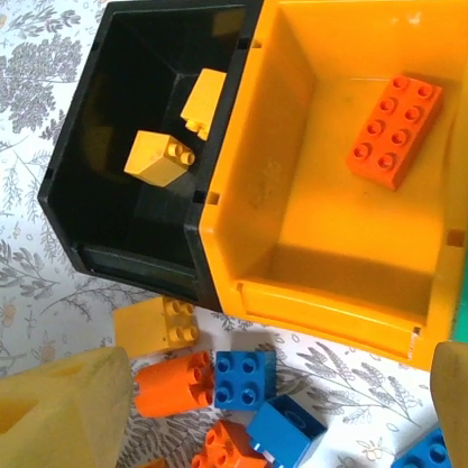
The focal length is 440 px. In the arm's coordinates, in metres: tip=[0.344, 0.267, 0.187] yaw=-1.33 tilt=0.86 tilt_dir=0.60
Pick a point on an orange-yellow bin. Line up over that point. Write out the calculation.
Orange-yellow bin: pixel (306, 300)
Where the gripper would land: (385, 360)
Offset right in the image ≈ -0.034 m
Offset up in the image ≈ 0.030 m
Image right, in the arm's axes = (cos(yaw), sin(yaw)) = (cos(-1.33), sin(-1.33)) = (0.238, -0.971)
Image up, in the arm's axes = (-sin(yaw), cos(yaw)) = (0.971, 0.238)
Move = offset right · image right + offset up · image up = -0.034 · (0.238, -0.971) + 0.030 · (0.971, 0.238) = (0.021, 0.040) m
New position = tip + move = (0.344, 0.267) + (0.021, 0.040) = (0.365, 0.307) m
Distance to move = √(0.021² + 0.040²) = 0.045 m
Already lined up (within 0.02 m)? 0.045 ≥ 0.02, so no
